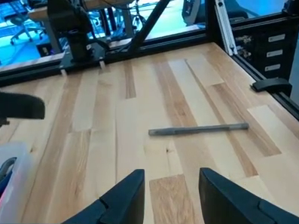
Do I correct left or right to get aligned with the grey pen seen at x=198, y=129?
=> right
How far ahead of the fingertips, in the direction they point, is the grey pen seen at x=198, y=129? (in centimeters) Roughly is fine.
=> 27
